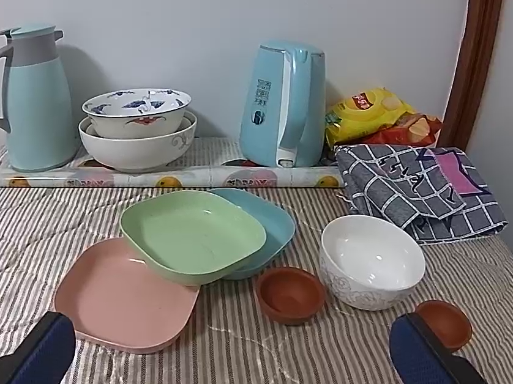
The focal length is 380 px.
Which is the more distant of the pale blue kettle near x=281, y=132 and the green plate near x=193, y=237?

I'd go with the pale blue kettle.

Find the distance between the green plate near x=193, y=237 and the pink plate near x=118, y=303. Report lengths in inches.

Somewhere around 4.5 in.

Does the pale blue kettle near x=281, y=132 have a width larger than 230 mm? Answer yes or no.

No.

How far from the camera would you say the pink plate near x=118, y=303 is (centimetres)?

About 37.3 cm.

